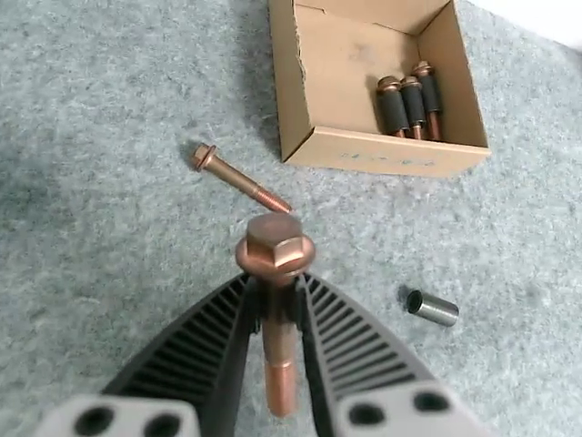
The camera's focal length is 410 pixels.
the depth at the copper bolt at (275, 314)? 11.5 cm.
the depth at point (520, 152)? 40.5 cm.
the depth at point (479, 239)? 34.7 cm.
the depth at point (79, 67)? 26.0 cm.
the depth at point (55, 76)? 25.2 cm.
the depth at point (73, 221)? 23.1 cm.
